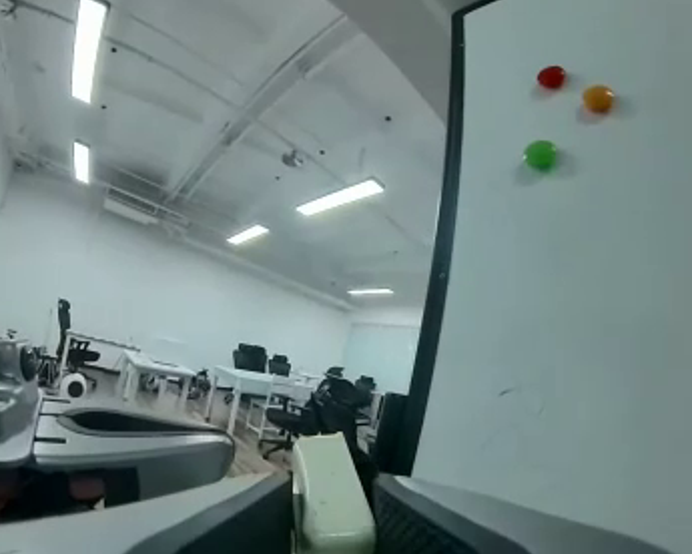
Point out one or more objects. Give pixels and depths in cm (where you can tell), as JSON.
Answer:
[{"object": "green magnet", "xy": [542, 155], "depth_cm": 23.1}, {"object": "red magnet", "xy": [550, 79], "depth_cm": 24.6}, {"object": "ceiling", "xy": [207, 83], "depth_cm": 244.2}, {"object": "orange magnet", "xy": [596, 99]}]

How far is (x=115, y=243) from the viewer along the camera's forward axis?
164.88 inches

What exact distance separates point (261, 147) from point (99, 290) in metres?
3.27

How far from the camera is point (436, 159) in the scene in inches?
128.44

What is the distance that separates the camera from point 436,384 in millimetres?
238

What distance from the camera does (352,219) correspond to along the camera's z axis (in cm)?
471.4

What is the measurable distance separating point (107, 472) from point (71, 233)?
5598mm

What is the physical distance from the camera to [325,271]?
5.65 meters

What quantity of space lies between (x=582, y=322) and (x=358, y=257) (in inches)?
213.43

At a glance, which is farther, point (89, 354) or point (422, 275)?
point (422, 275)

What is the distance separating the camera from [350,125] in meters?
3.04

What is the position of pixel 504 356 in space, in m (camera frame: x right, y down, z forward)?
(0.120, 0.057, 0.207)

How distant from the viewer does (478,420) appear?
202 mm

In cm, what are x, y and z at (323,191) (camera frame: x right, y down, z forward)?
(-30.5, -119.5, 423.9)

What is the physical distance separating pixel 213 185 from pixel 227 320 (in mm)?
2202

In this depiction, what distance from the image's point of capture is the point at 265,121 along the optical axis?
10.190ft

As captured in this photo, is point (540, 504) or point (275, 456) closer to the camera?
point (540, 504)

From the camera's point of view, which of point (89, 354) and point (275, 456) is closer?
point (275, 456)
